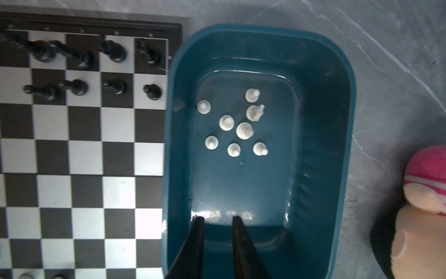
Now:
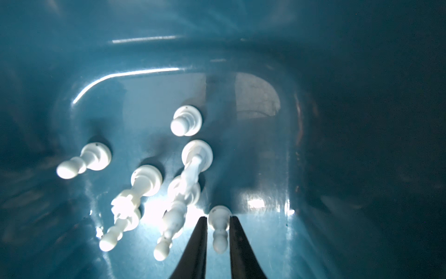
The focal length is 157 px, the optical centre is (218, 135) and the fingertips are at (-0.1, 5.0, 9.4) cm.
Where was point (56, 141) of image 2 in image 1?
[191, 95]
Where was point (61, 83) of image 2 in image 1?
[205, 68]
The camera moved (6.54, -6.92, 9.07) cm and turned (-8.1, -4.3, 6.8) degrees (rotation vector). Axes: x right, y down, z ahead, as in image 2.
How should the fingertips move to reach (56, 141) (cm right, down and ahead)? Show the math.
Same point in image 1: (191, 95)
Lens distortion: small
Without the rotation = (191, 95) rotated by (8.1, 4.3, -6.8) degrees = (196, 74)
Shift in x = 196 - 56 = 140 px
Pixels from centre = 196 - 218 = -22 px
Depth = (focal length × move right - pixels from centre × move ahead) / shift = (157 × 6.54 - (-22) × 9.07) / 140 = (1026.78 - (-199.54)) / 140 = 1226.32 / 140 = 8.8 cm
Right of the camera = (x - centre x) × depth / focal length = (56 - 218) × 8.8 / 157 = -9.1 cm
Down from the camera = (y - centre y) × depth / focal length = (141 - 135) × 8.8 / 157 = 0.3 cm
Offset = (right, down, depth) - fingertips = (-9.1, 0.3, 8.8) - (-0.1, 5.0, 9.4) = (-9.0, -4.7, -0.6) cm
Would the fingertips close on that exact spot? no
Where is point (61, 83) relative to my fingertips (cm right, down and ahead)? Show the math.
Same point in image 1: (205, 68)
Lens distortion: small
Without the rotation = (205, 68) rotated by (8.1, 4.3, -6.8) degrees = (207, 42)
Shift in x = 207 - 61 = 146 px
Pixels from centre = 207 - 218 = -11 px
Depth = (focal length × move right - pixels from centre × move ahead) / shift = (157 × 6.54 - (-11) × 9.07) / 146 = (1026.78 - (-99.77)) / 146 = 1126.55 / 146 = 7.7 cm
Right of the camera ≈ -7.7 cm
Down from the camera ≈ -2.4 cm
Offset = (right, down, depth) - fingertips = (-7.7, -2.4, 7.7) - (-0.1, 5.0, 9.4) = (-7.6, -7.4, -1.7) cm
Would the fingertips close on that exact spot? no
